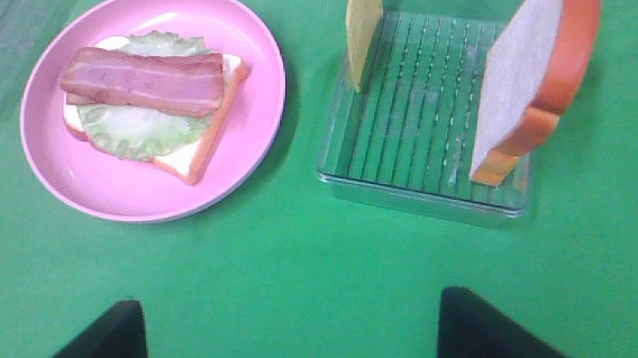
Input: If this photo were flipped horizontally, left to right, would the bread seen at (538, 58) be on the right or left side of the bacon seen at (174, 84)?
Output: left
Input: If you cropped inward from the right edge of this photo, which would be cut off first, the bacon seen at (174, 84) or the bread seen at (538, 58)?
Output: the bread
